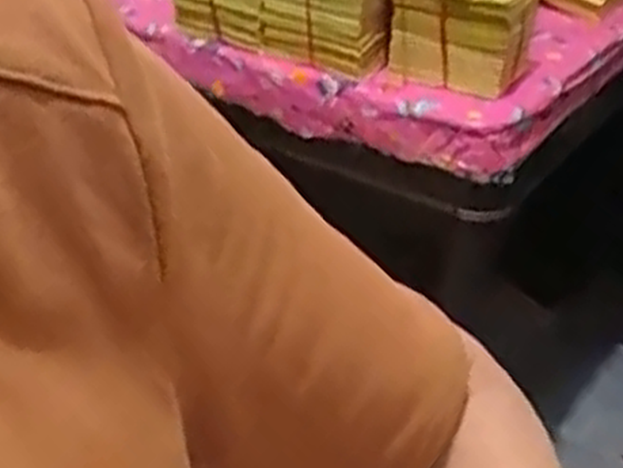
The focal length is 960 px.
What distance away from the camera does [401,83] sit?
1332 mm

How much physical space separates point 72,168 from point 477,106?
3.672 ft

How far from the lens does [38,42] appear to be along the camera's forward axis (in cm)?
20.0

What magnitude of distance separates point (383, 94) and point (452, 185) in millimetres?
161

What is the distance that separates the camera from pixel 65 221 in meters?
0.20

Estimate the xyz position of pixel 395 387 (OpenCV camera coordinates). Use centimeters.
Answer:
(2.6, 4.7, 29.7)

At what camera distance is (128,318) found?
21.8 cm

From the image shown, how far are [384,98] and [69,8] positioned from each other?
44.79 inches

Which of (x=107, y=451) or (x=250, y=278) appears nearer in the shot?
(x=107, y=451)

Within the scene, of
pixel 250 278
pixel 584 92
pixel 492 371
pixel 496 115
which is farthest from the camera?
pixel 584 92

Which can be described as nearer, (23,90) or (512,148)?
(23,90)

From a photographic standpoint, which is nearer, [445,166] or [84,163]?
[84,163]

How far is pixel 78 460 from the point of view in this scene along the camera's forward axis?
20.1 cm

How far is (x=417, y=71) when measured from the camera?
4.339 ft

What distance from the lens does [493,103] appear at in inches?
50.68

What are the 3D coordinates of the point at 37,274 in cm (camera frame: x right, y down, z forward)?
(-5.6, 0.8, 19.8)

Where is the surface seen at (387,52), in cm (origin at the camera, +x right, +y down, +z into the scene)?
(10.6, -25.3, 133.0)

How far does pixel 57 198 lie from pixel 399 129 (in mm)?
1135

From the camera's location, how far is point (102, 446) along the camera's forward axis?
0.685 ft

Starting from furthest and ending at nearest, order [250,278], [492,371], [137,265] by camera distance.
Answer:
[492,371] → [250,278] → [137,265]

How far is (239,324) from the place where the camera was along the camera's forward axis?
10.02 inches

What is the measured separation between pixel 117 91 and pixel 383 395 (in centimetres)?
12.9

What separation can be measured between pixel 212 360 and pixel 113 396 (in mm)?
37
